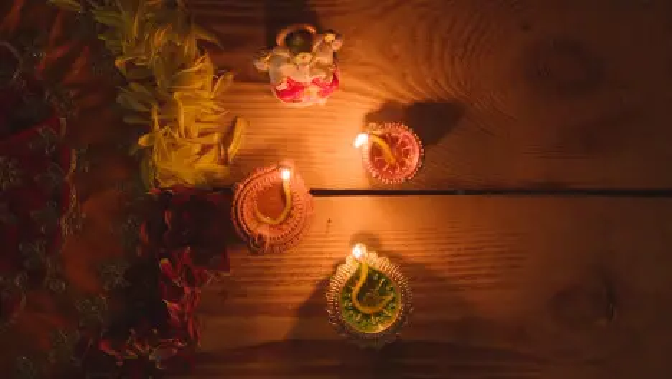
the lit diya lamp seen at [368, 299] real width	63 mm
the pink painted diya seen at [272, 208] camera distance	776 mm
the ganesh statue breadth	63 mm
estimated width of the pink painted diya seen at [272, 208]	59 mm
